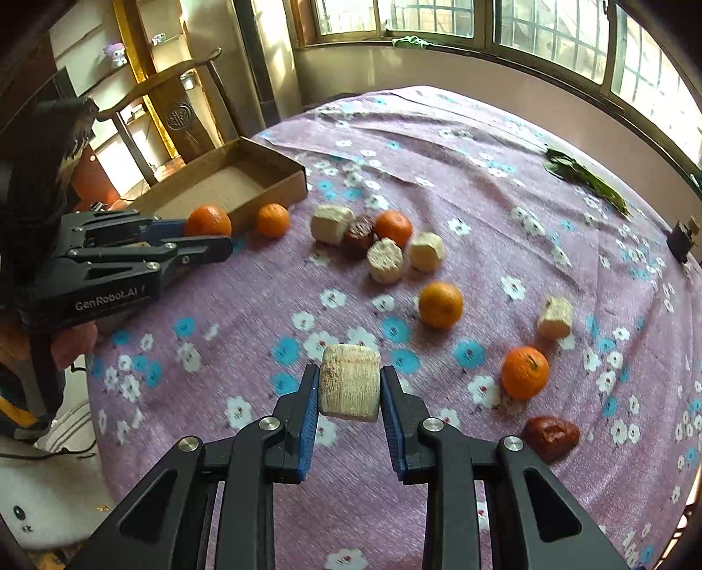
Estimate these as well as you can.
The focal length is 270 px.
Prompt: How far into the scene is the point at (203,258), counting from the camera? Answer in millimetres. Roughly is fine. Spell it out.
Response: one hundred fifty millimetres

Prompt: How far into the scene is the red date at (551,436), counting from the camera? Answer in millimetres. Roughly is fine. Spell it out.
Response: one hundred seventeen millimetres

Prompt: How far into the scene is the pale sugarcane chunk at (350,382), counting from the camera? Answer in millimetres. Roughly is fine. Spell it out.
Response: one hundred three millimetres

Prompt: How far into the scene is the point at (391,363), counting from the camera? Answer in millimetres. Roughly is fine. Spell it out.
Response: one hundred eighty-five millimetres

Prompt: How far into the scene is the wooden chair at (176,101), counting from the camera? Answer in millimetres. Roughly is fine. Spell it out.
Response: five hundred forty-nine millimetres

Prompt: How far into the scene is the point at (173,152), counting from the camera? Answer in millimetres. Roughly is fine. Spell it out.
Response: one thousand five hundred two millimetres

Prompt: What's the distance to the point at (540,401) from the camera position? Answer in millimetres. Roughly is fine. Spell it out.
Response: one hundred fifty-two millimetres

